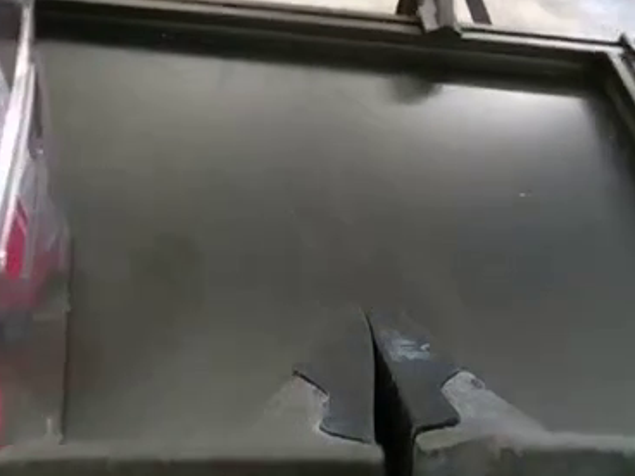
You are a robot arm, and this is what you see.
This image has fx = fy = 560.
the spot at (138, 81) depth estimate - 31 cm
depth at the spot at (394, 61) - 35 cm
viewer distance to the spot at (330, 42) - 35 cm
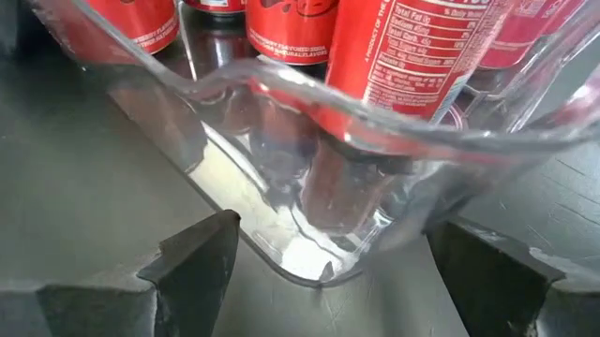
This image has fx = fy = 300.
the spot at (37, 151) depth estimate - 15 cm
depth at the spot at (234, 237) - 10 cm
viewer distance to the spot at (119, 304) - 5 cm
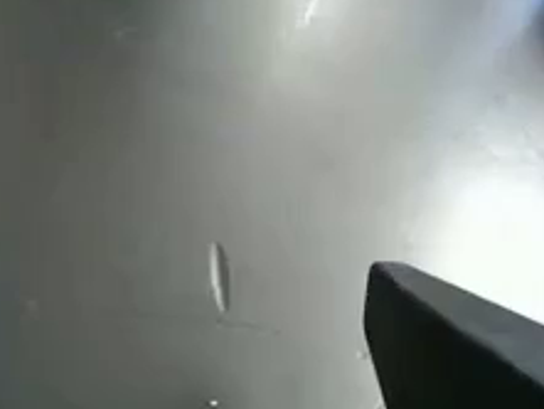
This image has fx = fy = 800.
the spot at (84, 18) depth estimate - 15 cm
depth at the spot at (390, 397) - 10 cm
viewer distance to the spot at (355, 146) - 17 cm
